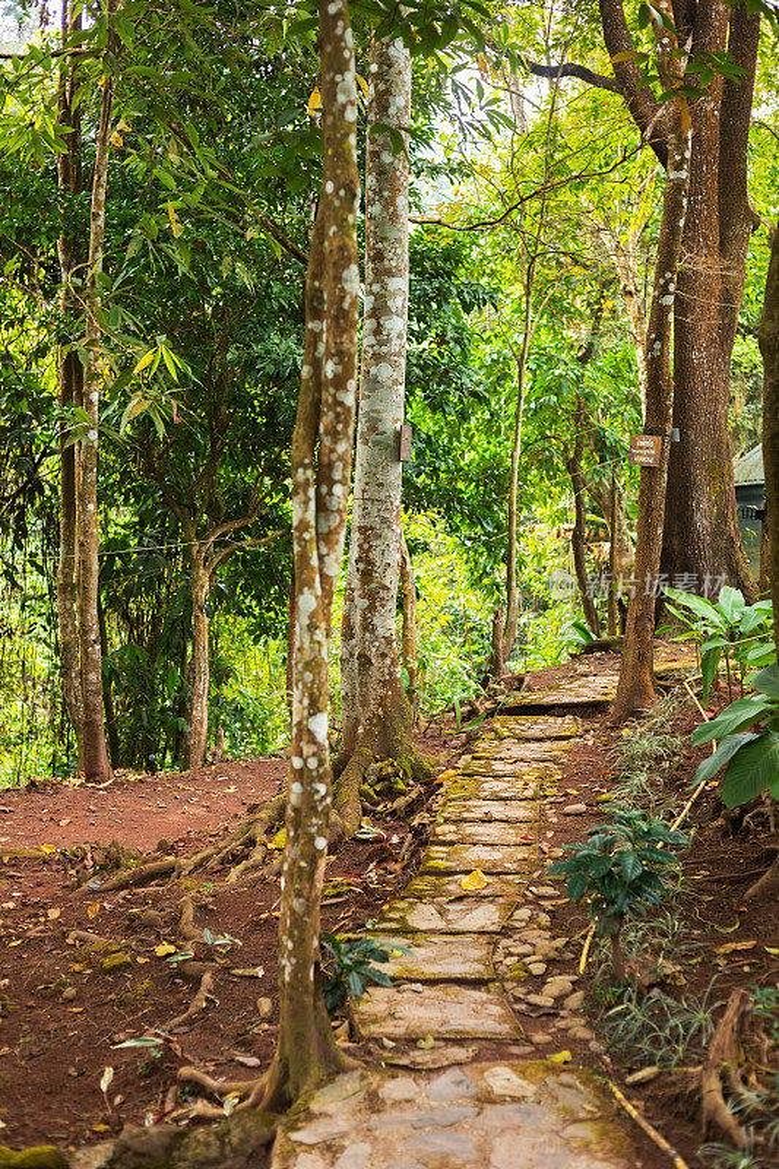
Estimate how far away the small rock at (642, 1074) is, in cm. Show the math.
Endpoints: (625, 1084), (660, 1068)
Physical size ~ 8.8 cm
Size in pixels = sqrt((660 - 625)**2 + (1084 - 1068)**2) = 38 px
Focal length ~ 900 px
Distance = focal length * physical size / size in pixels = 900 * 8.8 / 38 = 208.4 cm
